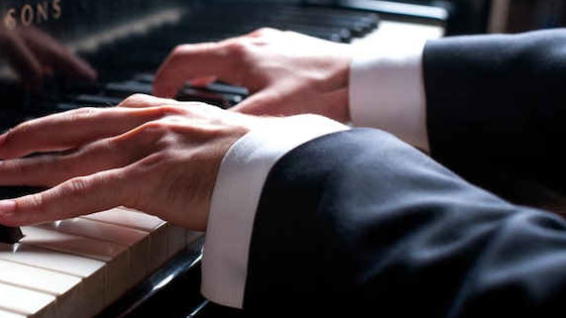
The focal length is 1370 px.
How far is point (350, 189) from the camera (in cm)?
58.5
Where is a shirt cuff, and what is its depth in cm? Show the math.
Pixel: (247, 199)
Endpoints: (203, 294), (286, 118)
Apparent span = √((286 − 203)² + (294 − 118)²) = 195 px
Physical span ≈ 8.9 cm
Depth = focal length × physical span / apparent span = 1370 × 8.9 / 195 = 62.5 cm
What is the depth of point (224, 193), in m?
0.628
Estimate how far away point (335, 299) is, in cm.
57.8
